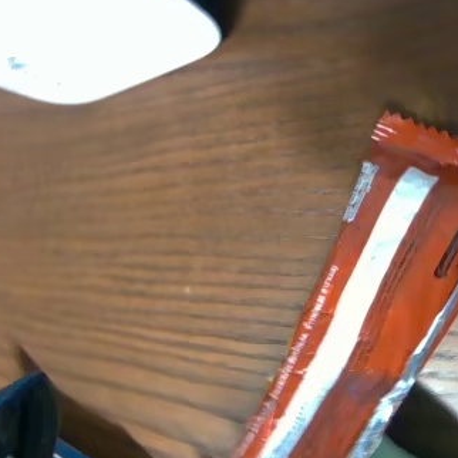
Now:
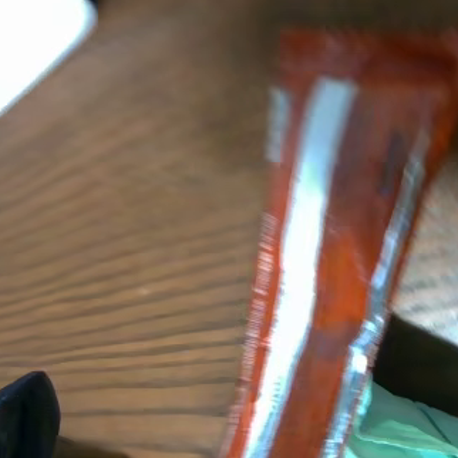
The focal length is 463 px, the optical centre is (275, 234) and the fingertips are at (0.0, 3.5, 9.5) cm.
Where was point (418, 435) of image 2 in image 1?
out of view
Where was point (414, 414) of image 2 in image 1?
out of view
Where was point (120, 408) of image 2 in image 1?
[131, 385]
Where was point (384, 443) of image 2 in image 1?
out of view
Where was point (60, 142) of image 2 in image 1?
[150, 139]
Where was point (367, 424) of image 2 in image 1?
out of view
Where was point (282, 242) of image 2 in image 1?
[339, 291]
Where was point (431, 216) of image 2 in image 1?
out of view
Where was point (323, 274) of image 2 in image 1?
[369, 329]
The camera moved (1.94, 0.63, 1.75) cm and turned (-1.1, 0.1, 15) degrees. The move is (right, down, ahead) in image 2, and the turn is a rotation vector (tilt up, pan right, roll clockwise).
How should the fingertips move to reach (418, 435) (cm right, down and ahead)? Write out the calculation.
Same point in image 1: out of view, so can't triangulate
Depth by eye ≈ 12.6 cm
Right of the camera = (x - centre x) × depth / focal length = (418 - 275) × 12.6 / 463 = 3.9 cm
Down from the camera = (y - centre y) × depth / focal length = (435 - 234) × 12.6 / 463 = 5.5 cm
From the fingertips = (right, down, depth) - fingertips = (3.9, 5.5, 12.6) - (0.0, 3.5, 9.5) = (3.9, 2.0, 3.1) cm
Would closing now pinch that exact spot? no
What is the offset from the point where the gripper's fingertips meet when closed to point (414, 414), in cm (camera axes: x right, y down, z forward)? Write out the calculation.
Same point in image 1: out of view, so can't triangulate
Depth by eye ≈ 13.1 cm
Right of the camera = (x - centre x) × depth / focal length = (414 - 275) × 13.1 / 463 = 3.9 cm
Down from the camera = (y - centre y) × depth / focal length = (414 - 234) × 13.1 / 463 = 5.1 cm
From the fingertips = (right, down, depth) - fingertips = (3.9, 5.1, 13.1) - (0.0, 3.5, 9.5) = (3.9, 1.6, 3.6) cm
Would closing now pinch that exact spot? no
